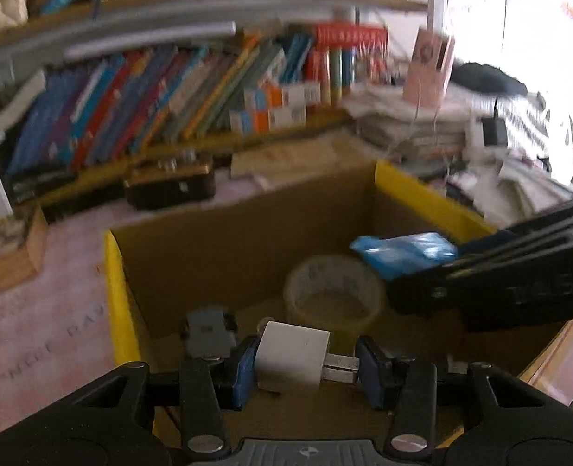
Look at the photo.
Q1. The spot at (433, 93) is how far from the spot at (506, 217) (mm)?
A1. 315

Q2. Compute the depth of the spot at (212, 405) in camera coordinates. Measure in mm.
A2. 72

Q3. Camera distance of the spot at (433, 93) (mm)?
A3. 599

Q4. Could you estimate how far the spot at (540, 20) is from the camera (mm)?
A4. 1294

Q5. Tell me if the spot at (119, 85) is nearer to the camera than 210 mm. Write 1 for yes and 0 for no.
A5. 0

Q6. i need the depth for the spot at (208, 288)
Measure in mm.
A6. 281

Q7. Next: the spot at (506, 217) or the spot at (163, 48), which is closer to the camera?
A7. spot at (506, 217)

